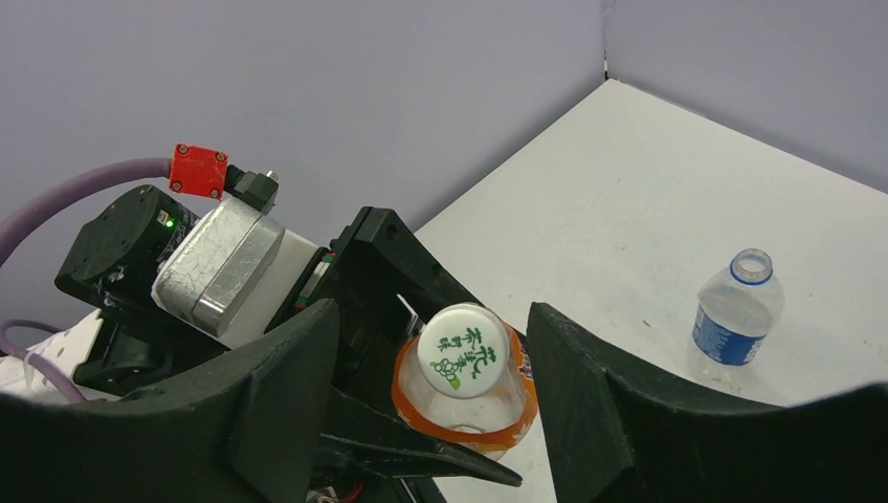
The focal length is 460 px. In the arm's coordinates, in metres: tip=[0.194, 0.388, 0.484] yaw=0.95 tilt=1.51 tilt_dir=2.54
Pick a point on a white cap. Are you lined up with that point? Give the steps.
White cap: pixel (464, 337)
Going straight down, the gripper lands at: (441, 320)
Error right in the picture: about 0.007 m
Error up in the picture: about -0.006 m
Picture right, in the arm's axes = (cos(yaw), sin(yaw)) = (cos(0.95), sin(0.95)) = (0.582, 0.813)
Picture up, in the arm's axes = (-sin(yaw), cos(yaw)) = (-0.813, 0.582)
Move = error right * picture right + error up * picture up = 0.007 * (0.582, 0.813) + (-0.006) * (-0.813, 0.582) = (0.009, 0.002) m
Goal = tip + move = (0.194, 0.388) + (0.009, 0.002) = (0.203, 0.390) m
Length of the move = sqrt(0.009^2 + 0.002^2) = 0.009 m
Lined up (within 0.02 m)? 0.009 < 0.02, so yes
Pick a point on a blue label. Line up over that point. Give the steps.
Blue label: pixel (729, 346)
Going straight down, the gripper lands at: (441, 320)
Error right in the picture: about 0.185 m
Error up in the picture: about 0.118 m (measured parallel to the ground, though from here the point appears below the landing spot)
Picture right, in the arm's axes = (cos(yaw), sin(yaw)) = (cos(0.95), sin(0.95)) = (0.582, 0.813)
Picture up, in the arm's axes = (-sin(yaw), cos(yaw)) = (-0.813, 0.582)
Move = error right * picture right + error up * picture up = 0.185 * (0.582, 0.813) + 0.118 * (-0.813, 0.582) = (0.012, 0.219) m
Goal = tip + move = (0.194, 0.388) + (0.012, 0.219) = (0.206, 0.607) m
Length of the move = sqrt(0.012^2 + 0.219^2) = 0.219 m
Already lined up (within 0.02 m)? 0.219 >= 0.02, so no
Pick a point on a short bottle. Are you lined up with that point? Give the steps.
Short bottle: pixel (741, 296)
Going straight down, the gripper lands at: (441, 320)
Error right in the picture: about 0.185 m
Error up in the picture: about 0.128 m
Picture right, in the arm's axes = (cos(yaw), sin(yaw)) = (cos(0.95), sin(0.95)) = (0.582, 0.813)
Picture up, in the arm's axes = (-sin(yaw), cos(yaw)) = (-0.813, 0.582)
Move = error right * picture right + error up * picture up = 0.185 * (0.582, 0.813) + 0.128 * (-0.813, 0.582) = (0.004, 0.225) m
Goal = tip + move = (0.194, 0.388) + (0.004, 0.225) = (0.198, 0.613) m
Length of the move = sqrt(0.004^2 + 0.225^2) = 0.225 m
Lined up (within 0.02 m)? 0.225 >= 0.02, so no
